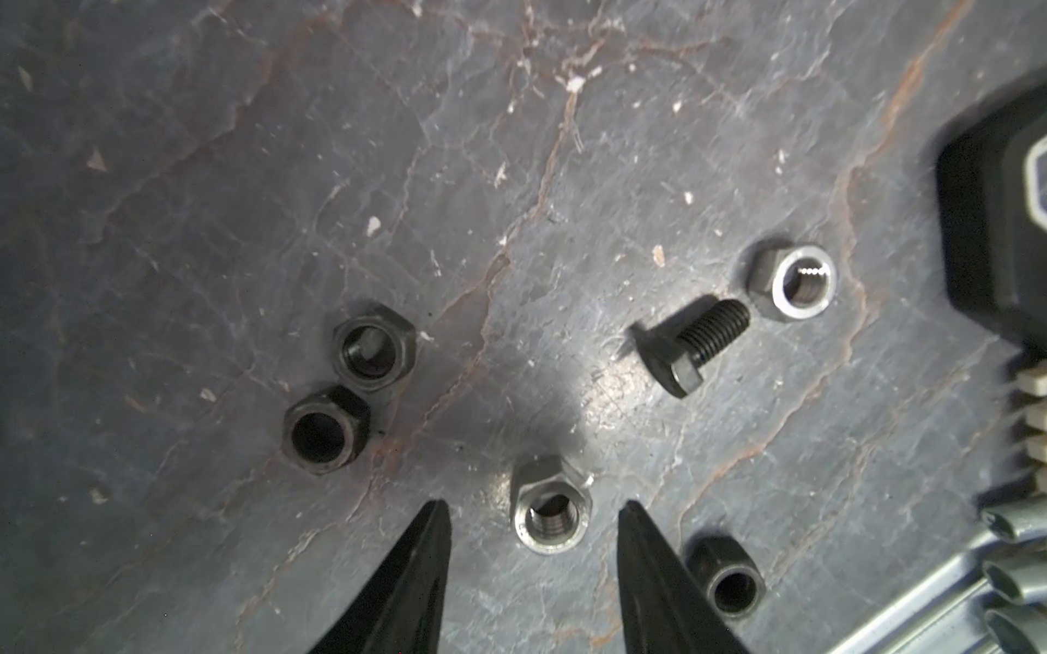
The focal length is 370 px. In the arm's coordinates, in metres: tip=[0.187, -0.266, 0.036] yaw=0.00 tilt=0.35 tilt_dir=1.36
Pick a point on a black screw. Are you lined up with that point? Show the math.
Black screw: at (689, 345)
Going straight down, the gripper lands at: (522, 484)
Error right in the picture ≈ 0.050 m
Error up in the picture ≈ 0.041 m
Picture right, in the arm's axes = (cos(yaw), sin(yaw)) = (cos(0.00), sin(0.00)) = (1.000, 0.000)
Picture up, in the arm's axes = (-sin(yaw), cos(yaw)) = (0.000, 1.000)
Move = error right × picture right + error up × picture up = 0.050 × (1.000, 0.000) + 0.041 × (0.000, 1.000) = (0.050, 0.041) m
New position = tip + move = (0.187, -0.266) + (0.050, 0.041) = (0.237, -0.225) m
Length of the move = √(0.050² + 0.041²) = 0.065 m
Lined up (within 0.02 m)? 0.065 ≥ 0.02, so no
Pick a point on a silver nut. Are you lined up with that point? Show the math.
Silver nut: at (548, 513)
Going straight down, the gripper lands at: (522, 484)
Error right in the picture ≈ 0.010 m
Error up in the picture ≈ -0.013 m
Picture right, in the arm's axes = (cos(yaw), sin(yaw)) = (cos(0.00), sin(0.00)) = (1.000, 0.000)
Picture up, in the arm's axes = (-sin(yaw), cos(yaw)) = (0.000, 1.000)
Move = error right × picture right + error up × picture up = 0.010 × (1.000, 0.000) + (-0.013) × (0.000, 1.000) = (0.010, -0.013) m
New position = tip + move = (0.187, -0.266) + (0.010, -0.013) = (0.197, -0.279) m
Length of the move = √(0.010² + (-0.013)²) = 0.016 m
Lined up (within 0.02 m)? 0.016 < 0.02, so yes
